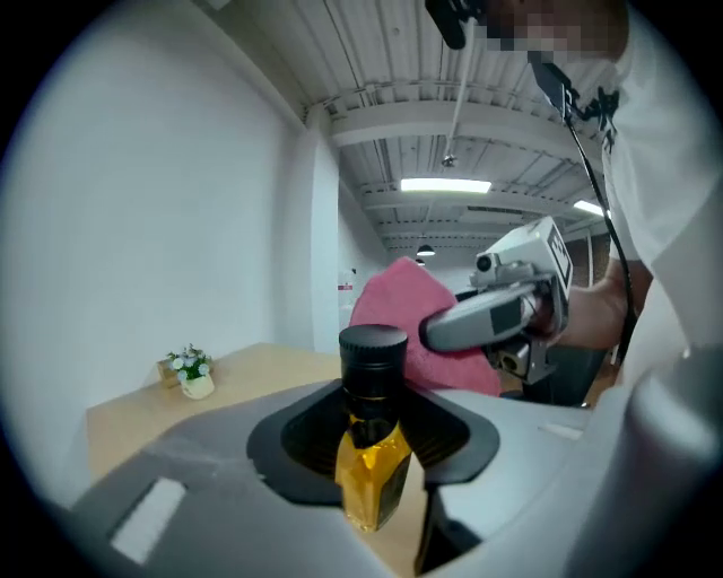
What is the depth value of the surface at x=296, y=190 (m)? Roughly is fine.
1.24 m

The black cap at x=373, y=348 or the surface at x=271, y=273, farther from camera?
the surface at x=271, y=273

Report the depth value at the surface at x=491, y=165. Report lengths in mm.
1983 mm

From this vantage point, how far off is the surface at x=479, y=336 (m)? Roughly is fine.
0.10 m

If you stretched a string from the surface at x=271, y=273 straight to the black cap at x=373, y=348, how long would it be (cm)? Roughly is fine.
127 cm

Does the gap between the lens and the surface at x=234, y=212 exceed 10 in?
yep

